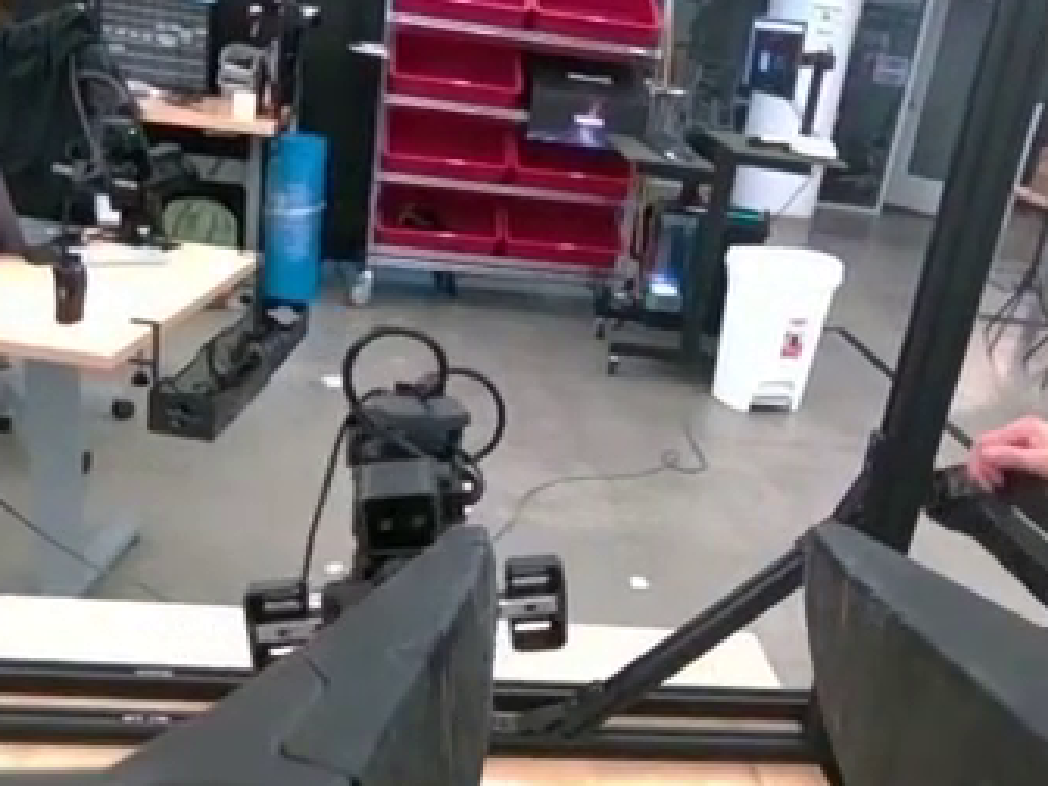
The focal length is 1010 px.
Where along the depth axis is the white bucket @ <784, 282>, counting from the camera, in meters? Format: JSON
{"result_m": 3.90}
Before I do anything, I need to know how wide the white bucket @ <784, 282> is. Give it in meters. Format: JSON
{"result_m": 0.37}
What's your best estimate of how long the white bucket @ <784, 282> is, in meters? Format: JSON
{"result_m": 0.64}
